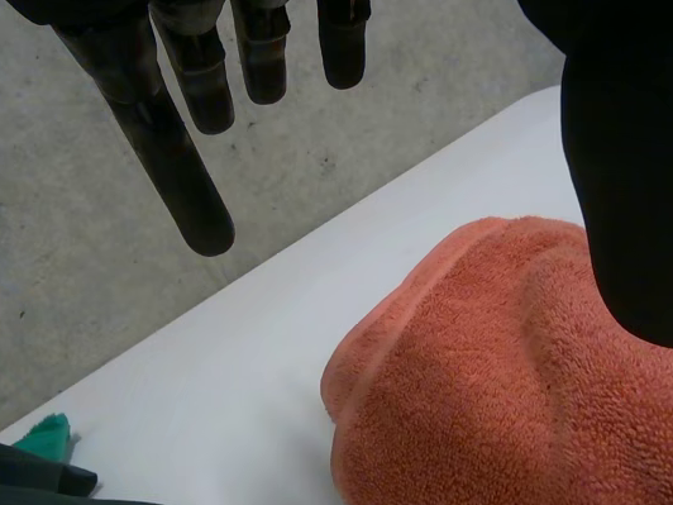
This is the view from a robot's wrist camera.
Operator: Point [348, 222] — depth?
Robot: 677 mm
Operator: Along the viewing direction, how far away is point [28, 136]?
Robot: 552 mm
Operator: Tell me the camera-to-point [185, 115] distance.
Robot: 623 mm
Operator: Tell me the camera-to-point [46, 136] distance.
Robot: 560 mm
